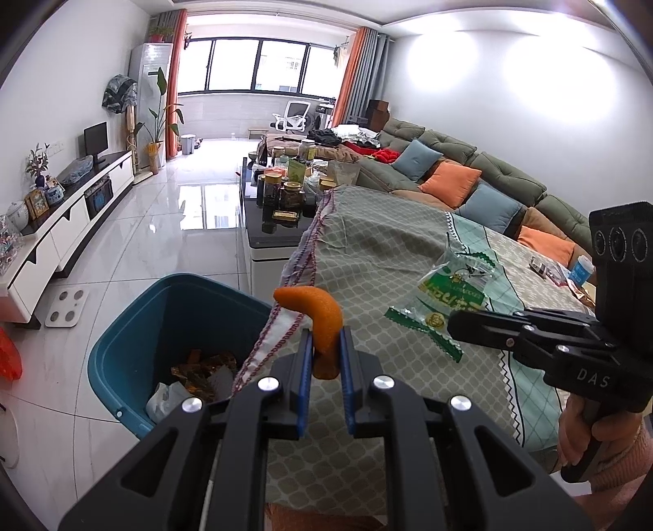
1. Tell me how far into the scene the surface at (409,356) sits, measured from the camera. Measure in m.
approximately 0.184 m
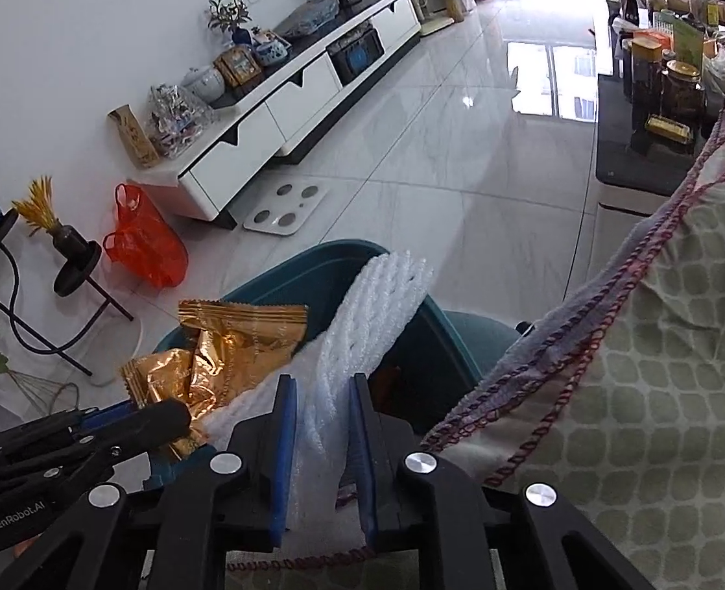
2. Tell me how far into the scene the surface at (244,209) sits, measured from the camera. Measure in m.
approximately 1.585 m
